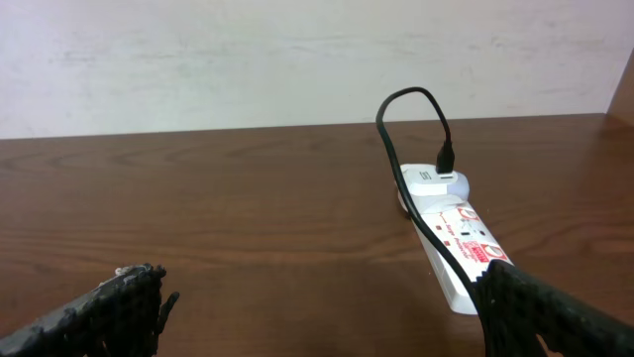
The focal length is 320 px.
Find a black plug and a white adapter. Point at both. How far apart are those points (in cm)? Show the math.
Black plug: pixel (446, 158), depth ≈ 33.9 cm
White adapter: pixel (439, 191), depth ≈ 32.6 cm
Gap across the image ≈ 3.7 cm
Depth gap = 33.9 - 32.6 = 1.3 cm
Straight-line distance = √(gap across the image² + depth gap²) = √(3.7² + 1.3²) = 3.9 cm
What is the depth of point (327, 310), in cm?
27.6
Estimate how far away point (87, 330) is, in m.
0.066
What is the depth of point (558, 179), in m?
0.425
